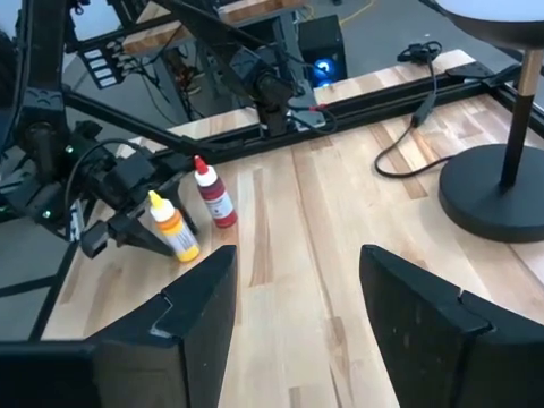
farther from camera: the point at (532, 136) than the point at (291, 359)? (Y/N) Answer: Y.
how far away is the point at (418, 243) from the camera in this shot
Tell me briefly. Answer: In this image, the depth of the point at (418, 243) is roughly 0.443 metres.
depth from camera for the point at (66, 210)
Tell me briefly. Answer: Seen from the camera, the point at (66, 210) lies at a depth of 0.476 metres.
